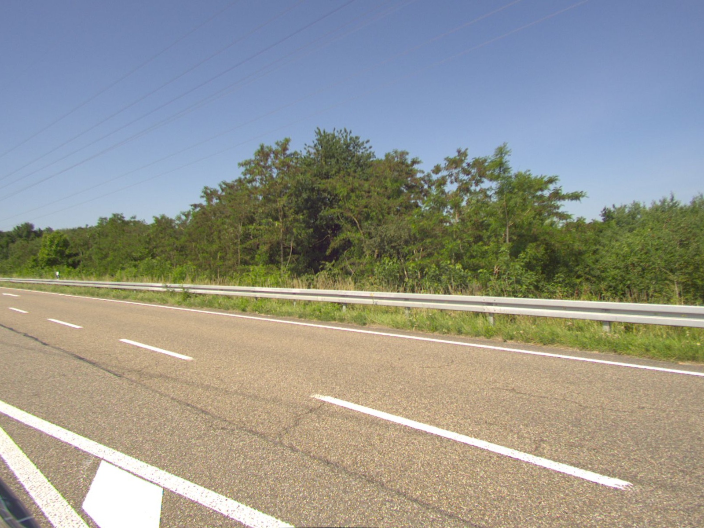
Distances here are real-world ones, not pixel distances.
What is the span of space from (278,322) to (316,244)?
20319 mm

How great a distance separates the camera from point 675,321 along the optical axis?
6708 mm

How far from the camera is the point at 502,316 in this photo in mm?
8487

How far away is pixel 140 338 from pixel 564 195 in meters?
15.8

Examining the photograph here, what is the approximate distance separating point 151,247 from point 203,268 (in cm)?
614

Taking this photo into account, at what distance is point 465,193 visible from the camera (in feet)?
56.1

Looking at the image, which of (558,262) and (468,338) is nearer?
(468,338)

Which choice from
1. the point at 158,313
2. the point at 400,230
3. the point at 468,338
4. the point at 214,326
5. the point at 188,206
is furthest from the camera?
the point at 188,206

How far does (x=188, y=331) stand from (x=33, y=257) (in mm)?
71125

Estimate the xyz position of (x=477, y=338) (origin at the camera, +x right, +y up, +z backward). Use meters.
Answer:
(2.38, -1.38, -8.45)

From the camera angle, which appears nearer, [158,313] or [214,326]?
[214,326]

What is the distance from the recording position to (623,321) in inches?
290

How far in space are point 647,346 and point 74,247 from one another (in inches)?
2415

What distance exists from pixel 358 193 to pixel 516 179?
11717 mm

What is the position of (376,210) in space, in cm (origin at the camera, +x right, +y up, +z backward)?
(166, 350, -2948)

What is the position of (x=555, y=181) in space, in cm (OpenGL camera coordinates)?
(811, 323, -1781)

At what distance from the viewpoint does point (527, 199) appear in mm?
15480

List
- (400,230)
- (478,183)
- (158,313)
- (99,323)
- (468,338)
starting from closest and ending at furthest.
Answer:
(468,338) → (99,323) → (158,313) → (478,183) → (400,230)

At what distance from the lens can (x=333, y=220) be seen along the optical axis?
32897 mm

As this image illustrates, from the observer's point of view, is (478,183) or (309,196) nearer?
(478,183)

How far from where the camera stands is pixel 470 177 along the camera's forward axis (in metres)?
18.1

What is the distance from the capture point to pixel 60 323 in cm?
1217

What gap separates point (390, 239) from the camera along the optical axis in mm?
19968
